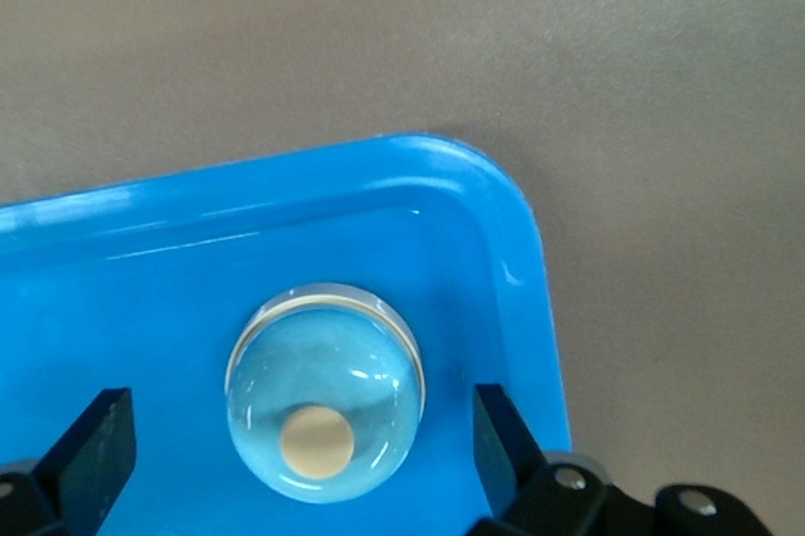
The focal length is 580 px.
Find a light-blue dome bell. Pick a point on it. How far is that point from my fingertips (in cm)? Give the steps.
Where the fingertips would meet: at (302, 396), depth ≈ 16.4 cm
Light-blue dome bell: at (326, 368), depth ≈ 16.0 cm
Ahead = object depth − fingertip depth = 16.0 − 16.4 = -0.4 cm
Right of the fingertips ≈ 0.7 cm
Down from the fingertips ≈ -0.9 cm
Straight-line distance = √(ahead² + right² + down²) = √((-0.4)² + 0.7² + (-0.9)²) = 1.2 cm
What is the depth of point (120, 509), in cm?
20.3
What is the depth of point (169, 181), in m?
0.160
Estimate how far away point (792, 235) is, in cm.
18.5
